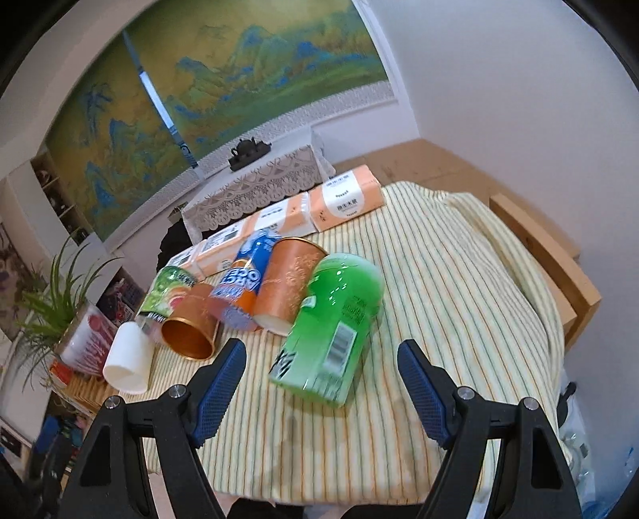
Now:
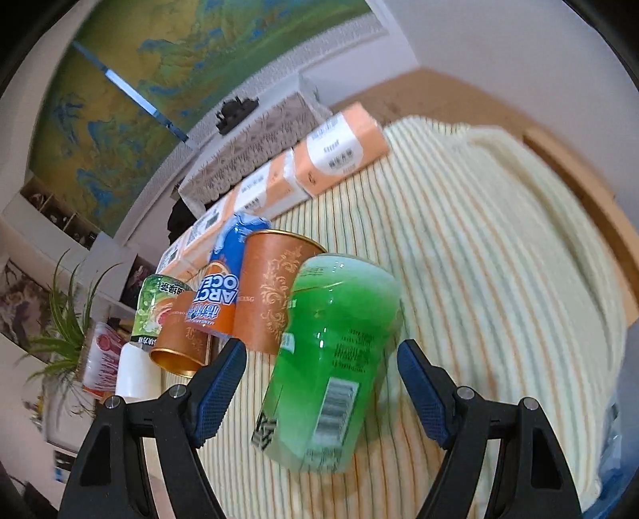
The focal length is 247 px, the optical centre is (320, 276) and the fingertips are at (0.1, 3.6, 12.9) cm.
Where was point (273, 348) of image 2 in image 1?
[291, 316]
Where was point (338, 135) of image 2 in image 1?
[348, 186]
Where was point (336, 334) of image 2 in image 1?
[344, 295]
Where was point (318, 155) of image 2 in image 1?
[330, 198]
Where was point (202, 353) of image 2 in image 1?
[211, 334]
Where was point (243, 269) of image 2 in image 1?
[270, 263]
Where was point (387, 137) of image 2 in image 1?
[383, 194]
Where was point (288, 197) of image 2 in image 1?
[300, 228]
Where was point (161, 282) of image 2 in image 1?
[179, 273]
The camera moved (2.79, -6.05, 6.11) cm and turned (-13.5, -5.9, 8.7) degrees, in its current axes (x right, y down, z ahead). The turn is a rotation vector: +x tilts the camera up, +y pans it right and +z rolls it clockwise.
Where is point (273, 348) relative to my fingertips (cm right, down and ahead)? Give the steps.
Same point in image 1: (291, 316)
Lens distortion: small
With the camera's turn undone = (291, 316) rotated by (13.5, 5.9, -8.7) degrees = (319, 259)
Disparity in y = 259 - 348 = -89 px
Pixels from centre = 259 - 276 = -17 px
Depth = (focal length * move down - pixels from centre * move ahead) / disparity = (247 * (-6.05) - (-17) * 6.11) / (-89) = (-1494.35 - (-103.87)) / (-89) = -1390.48 / (-89) = 15.6 cm
Right of the camera: about -3.1 cm
Down from the camera: about 4.8 cm
From the fingertips = (right, down, depth) - fingertips = (-3.1, 4.8, 15.6) - (0.1, 3.6, 12.9) = (-3.2, 1.2, 2.7) cm
Between the fingers? no
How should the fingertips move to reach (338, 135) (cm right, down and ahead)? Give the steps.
Same point in image 1: (348, 186)
Lens distortion: too large to triangulate
Depth by eye: about 23.7 cm
Right of the camera: about 1.9 cm
Down from the camera: about -15.5 cm
From the fingertips = (right, down, depth) - fingertips = (1.9, -15.5, 23.7) - (0.1, 3.6, 12.9) = (1.8, -19.1, 10.8) cm
Between the fingers? no
